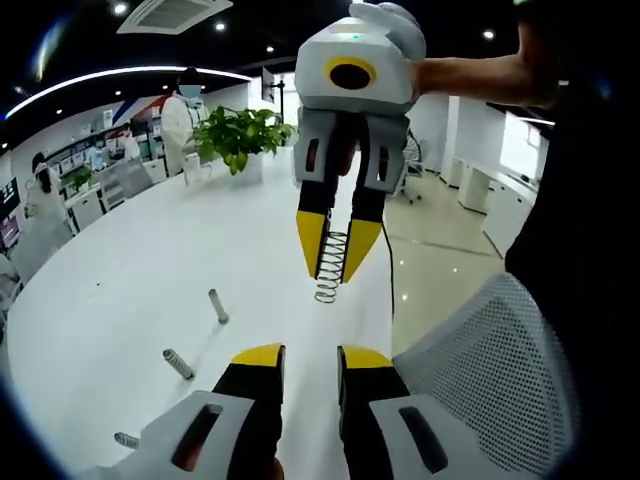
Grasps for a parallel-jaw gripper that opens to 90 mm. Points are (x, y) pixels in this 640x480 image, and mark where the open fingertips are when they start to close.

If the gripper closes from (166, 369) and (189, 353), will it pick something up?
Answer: Yes

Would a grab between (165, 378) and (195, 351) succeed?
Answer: Yes

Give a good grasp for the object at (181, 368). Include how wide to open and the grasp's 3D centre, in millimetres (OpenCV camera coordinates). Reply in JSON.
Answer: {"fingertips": [[169, 377], [190, 352]], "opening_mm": 43, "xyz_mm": [-150, 130, 175]}

